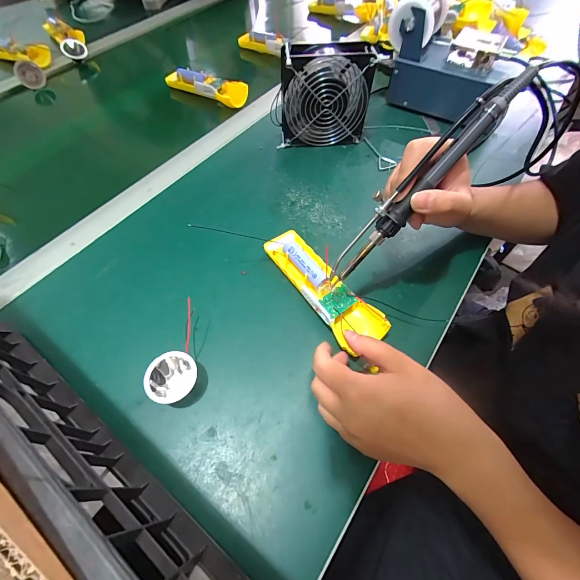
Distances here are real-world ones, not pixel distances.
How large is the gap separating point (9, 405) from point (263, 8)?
1.138 meters

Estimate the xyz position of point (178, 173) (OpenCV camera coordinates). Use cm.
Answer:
(-16.3, -17.1, 44.9)

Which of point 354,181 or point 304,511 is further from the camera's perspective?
point 354,181

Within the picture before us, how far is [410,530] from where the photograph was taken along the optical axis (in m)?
0.364

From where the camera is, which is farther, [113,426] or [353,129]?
[353,129]

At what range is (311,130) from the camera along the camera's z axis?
45.1cm

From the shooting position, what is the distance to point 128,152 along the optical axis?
3.431 feet

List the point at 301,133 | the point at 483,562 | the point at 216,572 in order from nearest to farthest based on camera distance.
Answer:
the point at 216,572, the point at 483,562, the point at 301,133

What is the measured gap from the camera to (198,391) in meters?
0.293

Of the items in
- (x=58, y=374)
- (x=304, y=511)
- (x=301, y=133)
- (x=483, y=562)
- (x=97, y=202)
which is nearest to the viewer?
(x=304, y=511)

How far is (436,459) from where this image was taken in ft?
0.696

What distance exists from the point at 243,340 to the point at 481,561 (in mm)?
351

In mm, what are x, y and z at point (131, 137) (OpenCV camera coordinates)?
(-520, -500, 1008)

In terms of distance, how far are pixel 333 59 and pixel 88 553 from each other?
491 mm

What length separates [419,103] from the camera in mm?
499

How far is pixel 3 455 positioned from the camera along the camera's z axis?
143mm

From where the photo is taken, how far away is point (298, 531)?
239mm

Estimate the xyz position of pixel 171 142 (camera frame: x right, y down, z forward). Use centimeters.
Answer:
(-41.9, -52.3, 109.1)

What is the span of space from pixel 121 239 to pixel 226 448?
27.3cm

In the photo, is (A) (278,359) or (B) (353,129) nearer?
(A) (278,359)

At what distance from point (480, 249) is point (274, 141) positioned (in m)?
0.332

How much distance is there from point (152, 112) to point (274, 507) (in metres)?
1.112

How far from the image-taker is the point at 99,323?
0.325m
